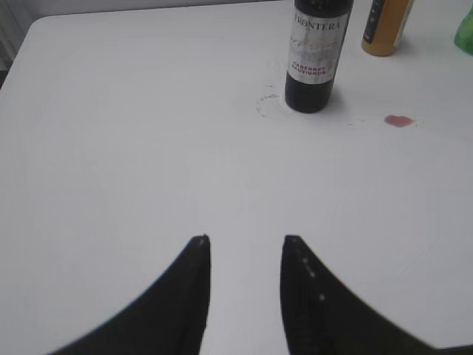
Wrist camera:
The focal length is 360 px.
**What about the small red spill seen at 399,120, within 7 in of the jaw tips? Write 1 for yes and 0 for no.**
0

